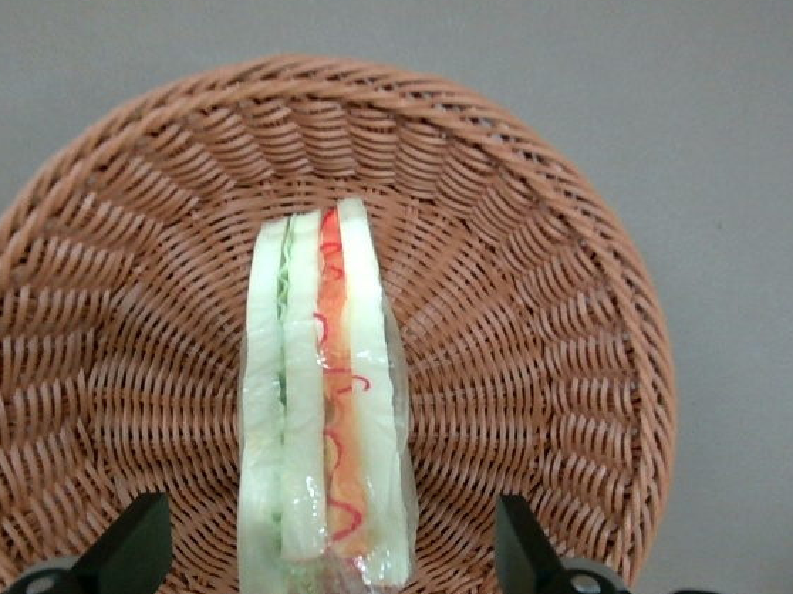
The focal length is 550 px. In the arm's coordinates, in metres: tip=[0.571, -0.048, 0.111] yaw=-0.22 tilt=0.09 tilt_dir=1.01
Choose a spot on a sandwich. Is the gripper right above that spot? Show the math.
Sandwich: at (324, 421)
Going straight down, the gripper lands at: (336, 503)
Gap right in the image ~ -0.003 m
Gap up in the image ~ 0.026 m
Image right, in the arm's axes = (cos(yaw), sin(yaw)) = (cos(-0.22), sin(-0.22)) = (0.976, -0.218)
Image up, in the arm's axes = (-sin(yaw), cos(yaw)) = (0.218, 0.976)
Move = gap right * image right + gap up * image up = -0.003 * (0.976, -0.218) + 0.026 * (0.218, 0.976) = (0.003, 0.026) m
New position = tip + move = (0.571, -0.048) + (0.003, 0.026) = (0.574, -0.022) m
Length of the move = sqrt(0.003**2 + 0.026**2) = 0.026 m
Lined up (within 0.02 m)? 0.026 >= 0.02, so no
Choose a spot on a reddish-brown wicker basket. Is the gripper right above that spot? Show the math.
Reddish-brown wicker basket: at (543, 263)
Going straight down, the gripper lands at: (336, 503)
Gap right in the image ~ 0.088 m
Gap up in the image ~ 0.073 m
Image right, in the arm's axes = (cos(yaw), sin(yaw)) = (cos(-0.22), sin(-0.22)) = (0.976, -0.218)
Image up, in the arm's axes = (-sin(yaw), cos(yaw)) = (0.218, 0.976)
Move = gap right * image right + gap up * image up = 0.088 * (0.976, -0.218) + 0.073 * (0.218, 0.976) = (0.102, 0.052) m
New position = tip + move = (0.571, -0.048) + (0.102, 0.052) = (0.673, 0.004) m
Length of the move = sqrt(0.102**2 + 0.052**2) = 0.114 m
Lined up (within 0.02 m)? 0.114 >= 0.02, so no
